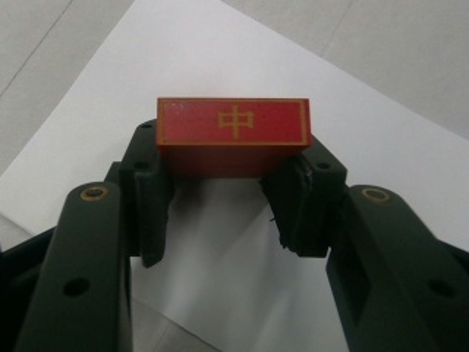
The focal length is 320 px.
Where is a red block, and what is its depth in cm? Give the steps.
Position in the image: (224, 137)
Edge pixels: (157, 137), (309, 137)
Apparent size = 309 - 157 = 152 px
Actual size ≈ 3.5 cm
Depth = focal length * actual size / apparent size = 320 * 3.5 / 152 = 7.4 cm
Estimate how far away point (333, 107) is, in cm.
11.5
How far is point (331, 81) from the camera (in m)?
0.116
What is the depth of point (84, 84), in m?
0.112
